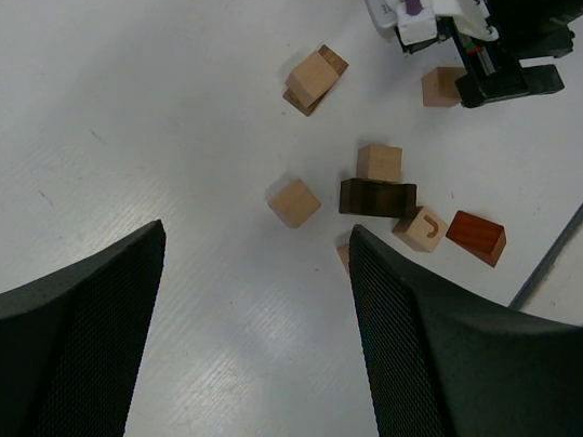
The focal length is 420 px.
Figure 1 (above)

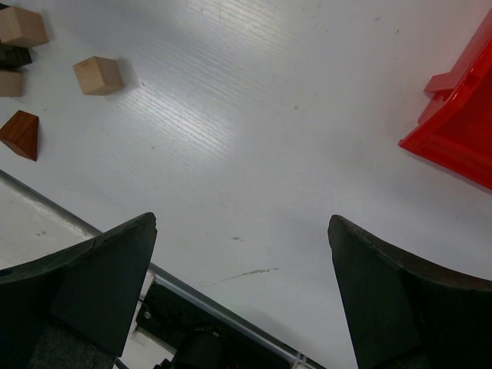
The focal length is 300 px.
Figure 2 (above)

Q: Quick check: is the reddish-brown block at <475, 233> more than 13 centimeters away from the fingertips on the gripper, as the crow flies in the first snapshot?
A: Yep.
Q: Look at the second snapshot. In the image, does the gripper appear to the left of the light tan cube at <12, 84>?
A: Nope.
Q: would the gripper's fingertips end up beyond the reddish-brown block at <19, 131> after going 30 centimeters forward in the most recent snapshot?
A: Yep.
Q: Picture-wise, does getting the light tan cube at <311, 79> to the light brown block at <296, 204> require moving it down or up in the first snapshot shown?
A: down
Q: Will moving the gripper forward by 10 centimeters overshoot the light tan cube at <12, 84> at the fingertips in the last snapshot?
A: Nope.
